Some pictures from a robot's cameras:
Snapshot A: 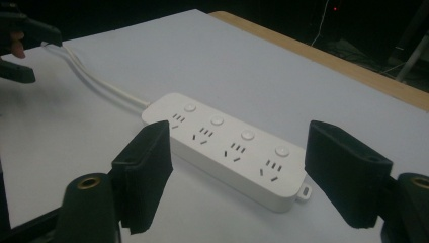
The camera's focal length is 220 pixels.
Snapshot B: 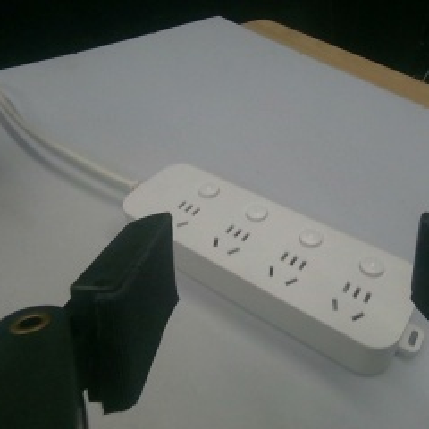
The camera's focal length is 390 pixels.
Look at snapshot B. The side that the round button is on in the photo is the right.
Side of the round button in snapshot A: right.
